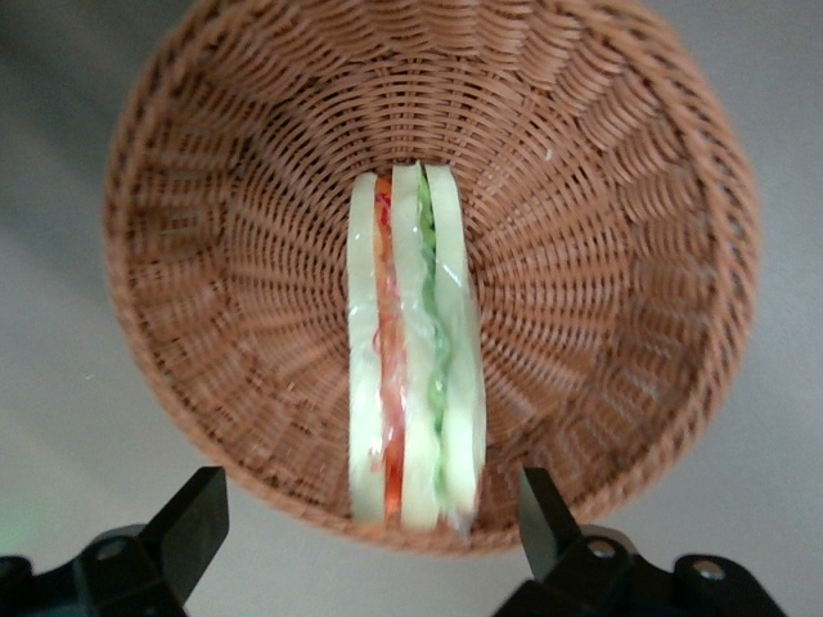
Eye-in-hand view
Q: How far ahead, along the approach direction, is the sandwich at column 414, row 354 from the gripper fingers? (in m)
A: Approx. 0.037 m
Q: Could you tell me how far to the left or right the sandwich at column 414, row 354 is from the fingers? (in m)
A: Right 0.012 m
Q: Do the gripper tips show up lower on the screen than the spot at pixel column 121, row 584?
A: No
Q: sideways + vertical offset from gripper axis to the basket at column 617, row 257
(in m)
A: Right 0.111 m; up 0.066 m
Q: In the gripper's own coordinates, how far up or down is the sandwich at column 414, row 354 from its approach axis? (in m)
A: Up 0.032 m
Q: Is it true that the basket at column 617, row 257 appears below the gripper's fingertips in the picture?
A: No
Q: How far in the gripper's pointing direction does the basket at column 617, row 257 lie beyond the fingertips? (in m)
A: Approx. 0.089 m
